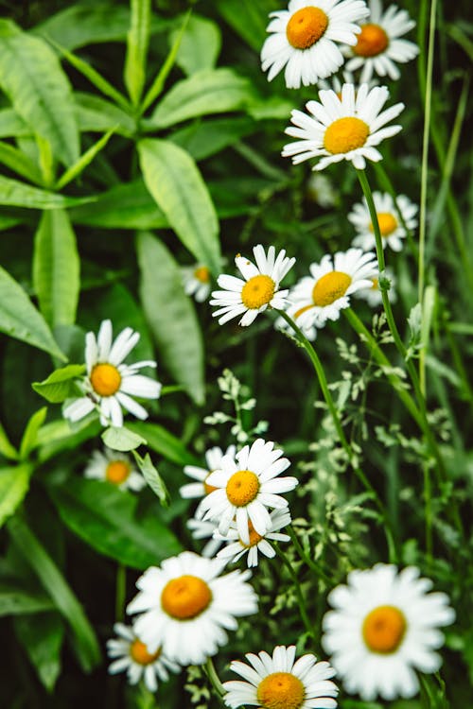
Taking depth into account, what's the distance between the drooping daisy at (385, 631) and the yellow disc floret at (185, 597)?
7.8 centimeters
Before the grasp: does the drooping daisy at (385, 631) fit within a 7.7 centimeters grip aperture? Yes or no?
yes
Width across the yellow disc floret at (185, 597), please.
1.7 centimeters
